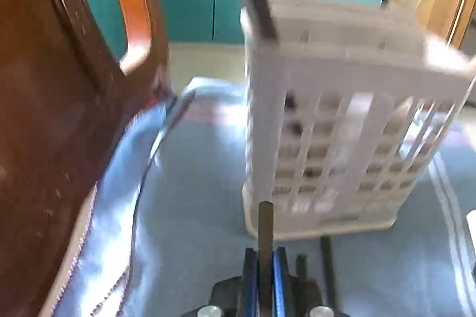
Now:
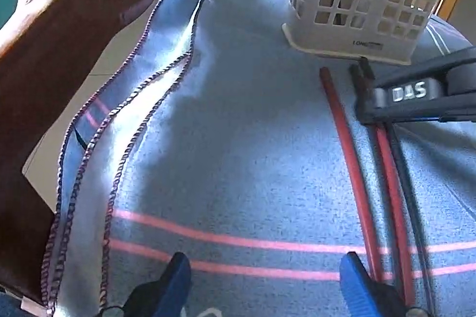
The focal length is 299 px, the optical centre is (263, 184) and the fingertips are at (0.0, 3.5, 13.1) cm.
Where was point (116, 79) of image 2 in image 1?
[64, 299]
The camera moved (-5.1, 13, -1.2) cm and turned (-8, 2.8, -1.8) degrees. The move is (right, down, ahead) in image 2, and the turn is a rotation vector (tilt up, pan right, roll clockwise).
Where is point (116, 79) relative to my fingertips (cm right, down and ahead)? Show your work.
In image 1: (64, 299)
Lens distortion: too large to triangulate
Depth by eye ≈ 18.8 cm
Right of the camera ≈ -10.7 cm
Down from the camera ≈ -7.6 cm
From the fingertips = (right, down, depth) - fingertips = (-10.7, -7.6, 18.8) - (0.0, 3.5, 13.1) = (-10.7, -11.1, 5.7) cm
Between the fingers? no
